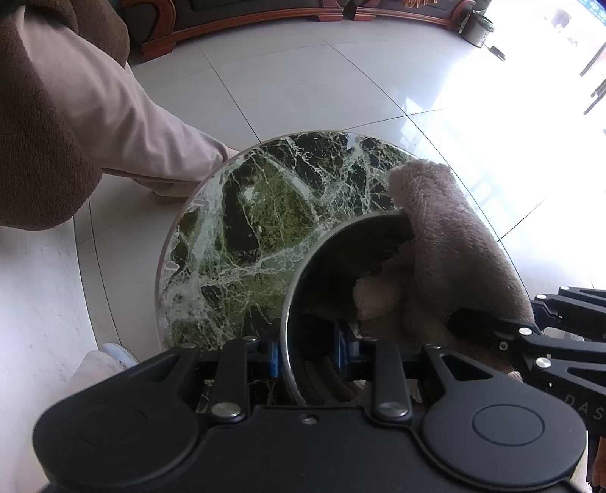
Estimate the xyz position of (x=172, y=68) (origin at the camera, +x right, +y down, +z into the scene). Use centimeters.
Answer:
(-60.1, -84.2, 90.4)

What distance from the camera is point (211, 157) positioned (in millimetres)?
604

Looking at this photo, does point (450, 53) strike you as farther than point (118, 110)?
Yes

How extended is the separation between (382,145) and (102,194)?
841mm

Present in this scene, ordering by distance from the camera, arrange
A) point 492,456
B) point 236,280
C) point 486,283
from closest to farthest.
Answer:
point 492,456
point 486,283
point 236,280

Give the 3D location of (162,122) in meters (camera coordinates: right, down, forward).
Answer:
(-0.274, -0.259, 0.426)

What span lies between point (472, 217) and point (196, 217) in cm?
18.4

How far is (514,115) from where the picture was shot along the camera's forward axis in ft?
3.664

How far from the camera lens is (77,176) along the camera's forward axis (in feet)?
0.993

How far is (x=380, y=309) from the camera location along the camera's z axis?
154 mm

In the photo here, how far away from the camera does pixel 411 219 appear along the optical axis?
14.2 centimetres

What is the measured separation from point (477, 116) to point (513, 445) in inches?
56.41

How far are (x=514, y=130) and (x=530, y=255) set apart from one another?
73.5 centimetres

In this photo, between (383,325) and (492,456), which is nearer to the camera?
(492,456)

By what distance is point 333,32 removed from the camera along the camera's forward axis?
112.0cm

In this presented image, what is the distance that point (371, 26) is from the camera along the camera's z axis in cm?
121.6

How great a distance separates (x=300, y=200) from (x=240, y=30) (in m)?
1.440

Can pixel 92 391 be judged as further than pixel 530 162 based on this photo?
No

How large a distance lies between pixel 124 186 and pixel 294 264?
77.9 cm

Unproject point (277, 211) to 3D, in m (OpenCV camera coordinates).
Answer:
(-0.025, -0.039, 0.210)

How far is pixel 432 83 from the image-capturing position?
1066 mm

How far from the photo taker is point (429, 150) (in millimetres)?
901

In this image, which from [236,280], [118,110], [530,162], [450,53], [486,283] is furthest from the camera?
[450,53]
